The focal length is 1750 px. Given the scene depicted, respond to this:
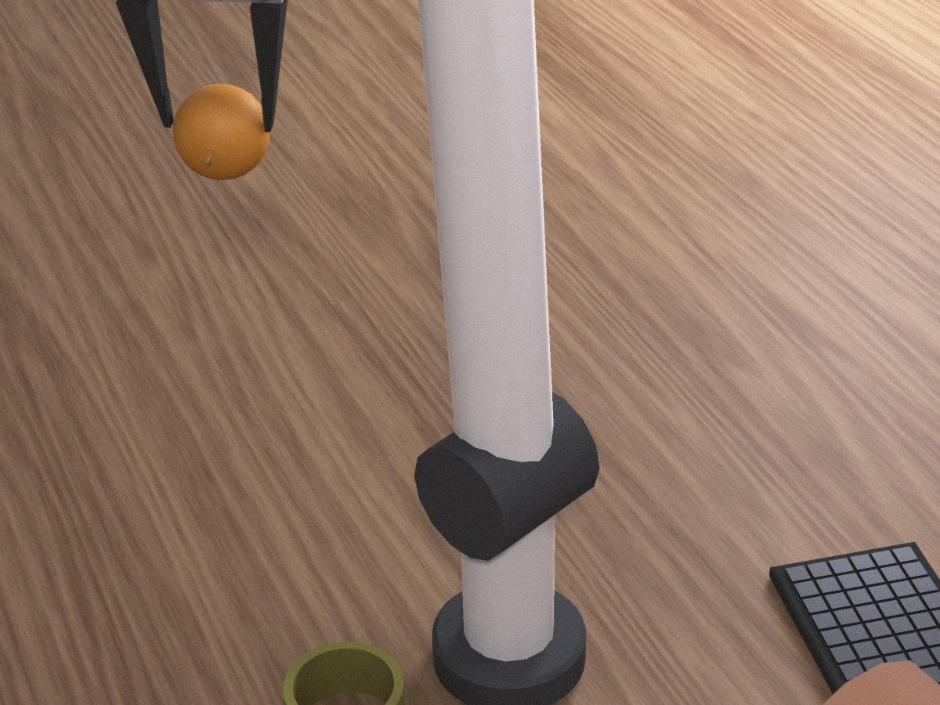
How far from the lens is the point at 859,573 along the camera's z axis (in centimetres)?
144.3

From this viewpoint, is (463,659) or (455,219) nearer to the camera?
(455,219)

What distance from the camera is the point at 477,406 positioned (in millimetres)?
1212

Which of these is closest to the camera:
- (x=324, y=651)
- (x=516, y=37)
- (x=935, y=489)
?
(x=516, y=37)

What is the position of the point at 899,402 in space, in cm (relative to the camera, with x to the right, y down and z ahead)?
(40.8, 4.7, 165.8)

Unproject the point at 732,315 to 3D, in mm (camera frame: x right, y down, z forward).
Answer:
(268, -38, 1782)

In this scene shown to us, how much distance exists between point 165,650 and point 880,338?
0.777 metres

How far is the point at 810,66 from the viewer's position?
2.236m

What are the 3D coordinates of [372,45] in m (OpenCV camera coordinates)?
(-0.129, -0.408, 2.314)

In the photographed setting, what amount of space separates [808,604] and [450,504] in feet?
1.115

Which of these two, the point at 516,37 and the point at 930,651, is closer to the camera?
the point at 516,37

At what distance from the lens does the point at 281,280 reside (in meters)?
1.853

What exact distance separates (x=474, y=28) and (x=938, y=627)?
25.68 inches

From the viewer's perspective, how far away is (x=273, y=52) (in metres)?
1.298

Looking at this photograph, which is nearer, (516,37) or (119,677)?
(516,37)

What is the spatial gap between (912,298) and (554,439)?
2.249ft

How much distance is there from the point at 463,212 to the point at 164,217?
2.971ft

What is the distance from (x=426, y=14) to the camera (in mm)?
1067

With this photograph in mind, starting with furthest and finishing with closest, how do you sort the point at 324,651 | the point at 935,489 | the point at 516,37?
the point at 935,489
the point at 324,651
the point at 516,37

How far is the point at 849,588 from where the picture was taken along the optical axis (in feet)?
4.688

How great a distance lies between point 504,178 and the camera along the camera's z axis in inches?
43.76

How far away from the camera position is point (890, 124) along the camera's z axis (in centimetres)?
210.6

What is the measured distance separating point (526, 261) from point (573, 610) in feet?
1.177
